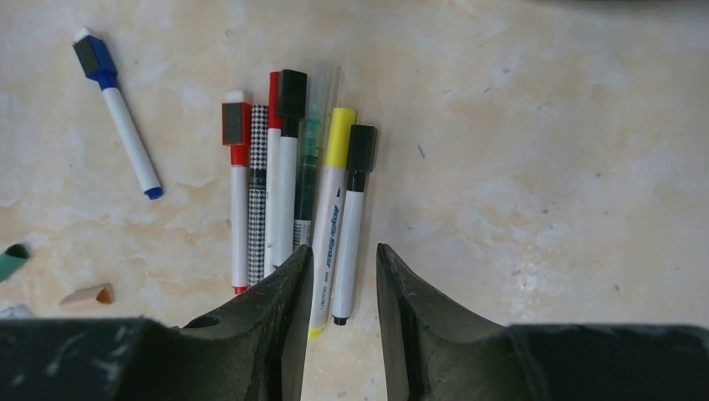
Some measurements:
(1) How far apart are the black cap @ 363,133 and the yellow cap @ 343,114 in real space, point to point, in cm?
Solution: 1.4 centimeters
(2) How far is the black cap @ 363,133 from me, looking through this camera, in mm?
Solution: 181 millimeters
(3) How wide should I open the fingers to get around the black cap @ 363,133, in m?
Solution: 0.013 meters
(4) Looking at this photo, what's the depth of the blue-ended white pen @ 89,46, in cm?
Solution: 21.0 centimeters
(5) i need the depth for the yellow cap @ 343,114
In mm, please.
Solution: 184 millimeters
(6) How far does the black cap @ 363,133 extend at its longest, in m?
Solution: 0.023 meters
